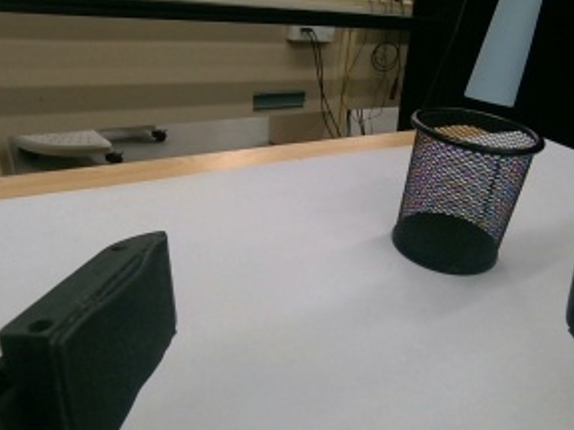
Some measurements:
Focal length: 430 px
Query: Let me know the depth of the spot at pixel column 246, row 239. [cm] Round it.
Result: 33 cm
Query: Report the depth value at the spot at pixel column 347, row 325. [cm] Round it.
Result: 25 cm
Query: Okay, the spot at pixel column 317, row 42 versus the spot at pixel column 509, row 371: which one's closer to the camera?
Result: the spot at pixel column 509, row 371
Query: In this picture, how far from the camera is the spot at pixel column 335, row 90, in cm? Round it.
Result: 165 cm
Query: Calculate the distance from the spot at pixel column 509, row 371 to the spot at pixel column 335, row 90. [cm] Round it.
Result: 154 cm
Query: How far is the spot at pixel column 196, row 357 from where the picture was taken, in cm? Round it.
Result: 23 cm
